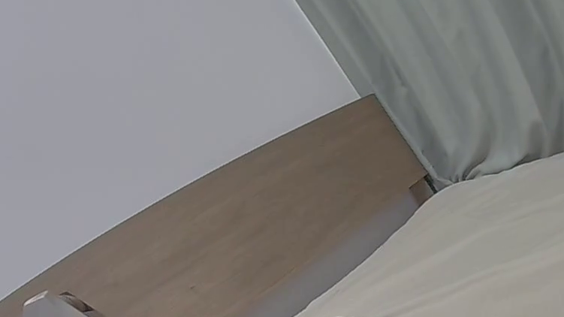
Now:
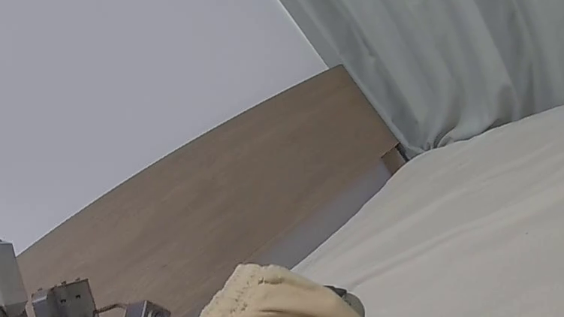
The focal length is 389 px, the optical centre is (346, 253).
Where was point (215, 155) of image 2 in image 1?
[247, 180]
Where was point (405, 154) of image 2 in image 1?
[434, 185]
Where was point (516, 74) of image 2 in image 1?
[547, 111]
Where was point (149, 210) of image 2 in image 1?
[180, 232]
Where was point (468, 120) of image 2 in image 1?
[497, 154]
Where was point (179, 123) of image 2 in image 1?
[212, 146]
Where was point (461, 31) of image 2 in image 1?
[494, 67]
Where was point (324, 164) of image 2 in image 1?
[353, 193]
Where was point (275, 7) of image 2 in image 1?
[310, 35]
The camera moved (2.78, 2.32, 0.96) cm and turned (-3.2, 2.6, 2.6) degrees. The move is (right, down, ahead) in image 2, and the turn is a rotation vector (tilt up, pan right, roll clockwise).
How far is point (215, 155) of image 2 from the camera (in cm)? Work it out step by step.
Same point in image 1: (247, 180)
Lens distortion: too large to triangulate
Depth ≈ 112.5 cm
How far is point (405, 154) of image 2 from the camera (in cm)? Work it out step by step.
Same point in image 1: (434, 185)
Lens distortion: small
With the camera's turn undone = (434, 185) rotated by (3.2, -2.6, -2.6) degrees = (413, 160)
Disparity in x = 413 - 405 = 8 px, too small to triangulate
Depth ≈ 151.3 cm
